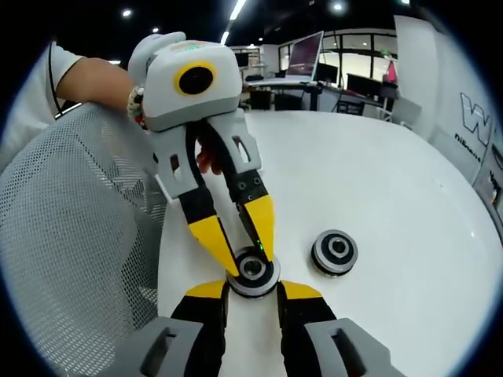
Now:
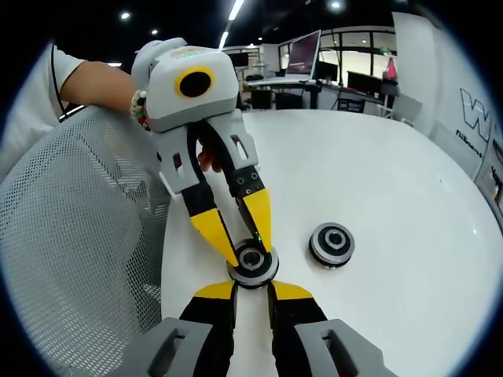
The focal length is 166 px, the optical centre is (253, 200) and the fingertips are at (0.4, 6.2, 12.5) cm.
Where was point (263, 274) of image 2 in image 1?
[265, 284]
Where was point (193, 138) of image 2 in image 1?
[192, 138]
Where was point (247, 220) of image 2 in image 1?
[248, 227]
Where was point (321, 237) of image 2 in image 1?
[325, 245]
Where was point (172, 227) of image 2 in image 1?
[169, 232]
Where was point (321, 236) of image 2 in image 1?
[325, 244]
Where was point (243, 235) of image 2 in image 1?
[243, 242]
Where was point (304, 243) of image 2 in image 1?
[306, 250]
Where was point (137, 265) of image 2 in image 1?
[132, 270]
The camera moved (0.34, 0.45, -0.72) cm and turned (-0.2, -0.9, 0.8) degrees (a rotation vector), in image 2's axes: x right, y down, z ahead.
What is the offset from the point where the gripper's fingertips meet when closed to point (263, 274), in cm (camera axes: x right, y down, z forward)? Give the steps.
Match in image 1: (265, 284)
Lens distortion: small
Without the rotation = (265, 284) rotated by (0.2, 0.9, -0.8) degrees = (269, 283)
Parallax in y = 283 - 274 = 9 px, too small to triangulate
Estimated depth ≈ 11.8 cm
Right of the camera ≈ 0.8 cm
Down from the camera ≈ 5.7 cm
Offset = (right, down, depth) - fingertips = (0.8, 5.7, 11.8) - (0.4, 6.2, 12.5) = (0.4, -0.5, -0.7) cm
If I closed now, would that point be between the fingertips? yes
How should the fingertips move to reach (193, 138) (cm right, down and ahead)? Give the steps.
Match in image 1: (192, 138)
Lens distortion: small
Without the rotation = (192, 138) rotated by (0.2, 0.9, -0.8) degrees = (194, 139)
Parallax in x = 194 - 193 = 1 px, too small to triangulate
Estimated depth ≈ 13.3 cm
Right of the camera ≈ -5.3 cm
Down from the camera ≈ -5.4 cm
Offset = (right, down, depth) - fingertips = (-5.3, -5.4, 13.3) - (0.4, 6.2, 12.5) = (-5.7, -11.6, 0.8) cm
If I closed now, would that point be between the fingertips? no
